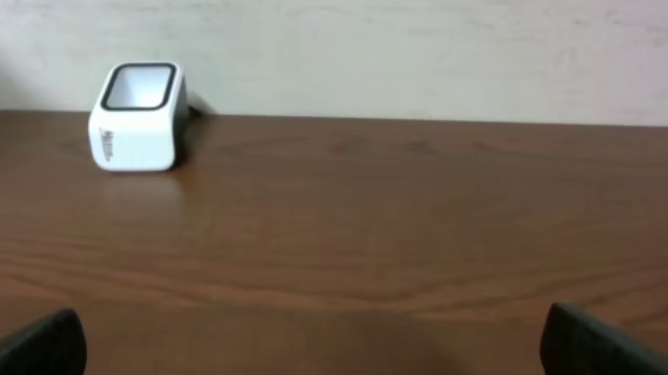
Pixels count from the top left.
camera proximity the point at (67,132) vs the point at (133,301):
point at (133,301)
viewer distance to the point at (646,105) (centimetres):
57.3
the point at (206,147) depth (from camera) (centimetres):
52.1
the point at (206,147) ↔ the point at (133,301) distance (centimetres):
24.0
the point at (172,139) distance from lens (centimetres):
45.1
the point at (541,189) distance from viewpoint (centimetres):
45.4
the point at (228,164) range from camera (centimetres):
49.0
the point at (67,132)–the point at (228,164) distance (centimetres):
23.3
